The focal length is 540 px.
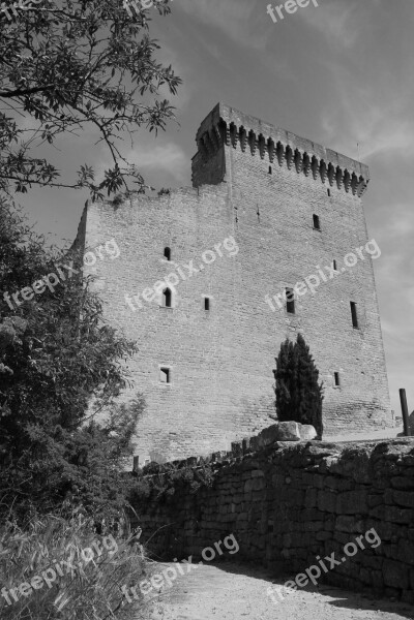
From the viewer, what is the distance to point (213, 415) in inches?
720

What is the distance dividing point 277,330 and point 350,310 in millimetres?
4450

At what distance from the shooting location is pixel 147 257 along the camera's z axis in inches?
734

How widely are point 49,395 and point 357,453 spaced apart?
3668 mm

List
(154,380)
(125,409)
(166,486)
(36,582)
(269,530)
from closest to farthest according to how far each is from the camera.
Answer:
(36,582) → (269,530) → (166,486) → (125,409) → (154,380)

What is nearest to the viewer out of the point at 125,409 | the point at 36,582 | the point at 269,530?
the point at 36,582

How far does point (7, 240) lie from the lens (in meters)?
6.32

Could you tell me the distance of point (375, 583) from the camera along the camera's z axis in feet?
16.8

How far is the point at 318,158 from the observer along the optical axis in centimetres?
2503

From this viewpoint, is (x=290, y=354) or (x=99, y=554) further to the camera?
(x=290, y=354)

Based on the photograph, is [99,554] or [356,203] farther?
[356,203]

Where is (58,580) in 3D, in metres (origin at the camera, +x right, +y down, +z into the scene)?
(-1.11, 2.03, 4.08)

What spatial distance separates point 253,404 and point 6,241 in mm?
14195

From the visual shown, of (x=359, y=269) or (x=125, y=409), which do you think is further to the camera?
(x=359, y=269)

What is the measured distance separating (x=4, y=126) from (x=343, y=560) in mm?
5517

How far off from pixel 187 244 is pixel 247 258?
8.76 ft

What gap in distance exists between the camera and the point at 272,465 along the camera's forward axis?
24.5 feet

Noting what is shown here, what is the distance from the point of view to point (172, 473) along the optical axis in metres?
10.3

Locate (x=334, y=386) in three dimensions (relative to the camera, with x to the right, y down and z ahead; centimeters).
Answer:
(509, 307, 2166)

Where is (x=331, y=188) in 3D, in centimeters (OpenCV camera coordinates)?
(584, -569, 2545)

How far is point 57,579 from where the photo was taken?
13.5 ft

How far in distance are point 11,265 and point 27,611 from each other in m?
3.83

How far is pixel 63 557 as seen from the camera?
446cm
